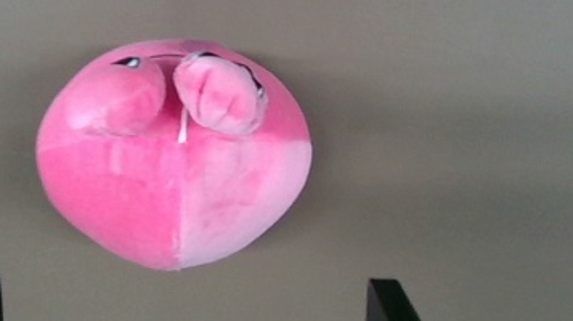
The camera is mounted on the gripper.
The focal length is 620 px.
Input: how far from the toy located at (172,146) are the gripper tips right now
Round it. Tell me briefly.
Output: That's about 20 cm.
